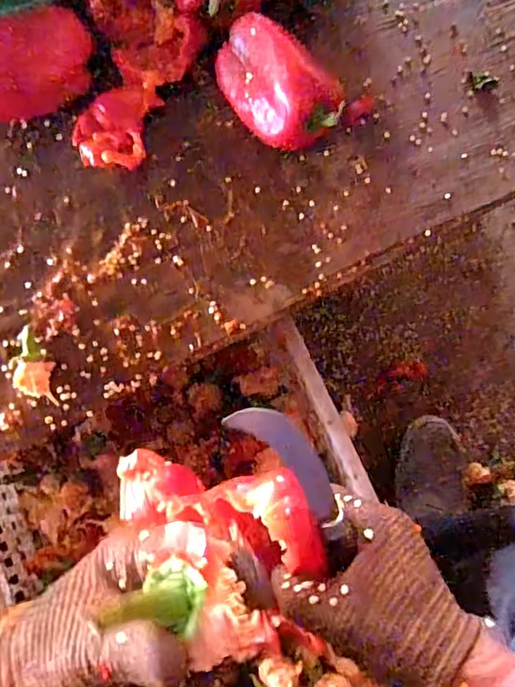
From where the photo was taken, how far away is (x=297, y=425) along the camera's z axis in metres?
0.634

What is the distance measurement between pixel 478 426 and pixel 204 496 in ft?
1.958

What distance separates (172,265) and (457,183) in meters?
0.269

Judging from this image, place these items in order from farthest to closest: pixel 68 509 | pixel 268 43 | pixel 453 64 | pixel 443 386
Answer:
1. pixel 443 386
2. pixel 68 509
3. pixel 453 64
4. pixel 268 43

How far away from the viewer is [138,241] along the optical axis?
48.0cm

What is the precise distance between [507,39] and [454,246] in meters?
0.369

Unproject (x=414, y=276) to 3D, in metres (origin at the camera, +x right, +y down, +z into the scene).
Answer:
(0.247, -0.106, 0.848)

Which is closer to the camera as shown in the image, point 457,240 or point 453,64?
point 453,64

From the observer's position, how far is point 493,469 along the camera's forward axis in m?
0.789

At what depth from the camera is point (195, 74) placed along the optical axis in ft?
1.663

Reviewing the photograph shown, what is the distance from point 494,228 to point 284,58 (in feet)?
1.801

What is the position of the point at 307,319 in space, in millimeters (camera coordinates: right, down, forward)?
(79, -39, 854)

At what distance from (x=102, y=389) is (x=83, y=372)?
2.2 centimetres

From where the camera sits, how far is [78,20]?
0.474 m

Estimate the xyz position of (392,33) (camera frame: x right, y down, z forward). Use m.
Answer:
(0.130, -0.298, 0.520)

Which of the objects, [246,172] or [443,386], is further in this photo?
[443,386]

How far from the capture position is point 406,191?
489 mm

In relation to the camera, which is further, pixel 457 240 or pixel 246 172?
pixel 457 240

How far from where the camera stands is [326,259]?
47.9cm

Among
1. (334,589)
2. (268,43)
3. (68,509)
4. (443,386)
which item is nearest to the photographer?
(334,589)

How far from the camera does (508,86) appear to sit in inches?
20.11

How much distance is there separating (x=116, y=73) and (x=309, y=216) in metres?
0.224

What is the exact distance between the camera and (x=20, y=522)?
1.964 feet
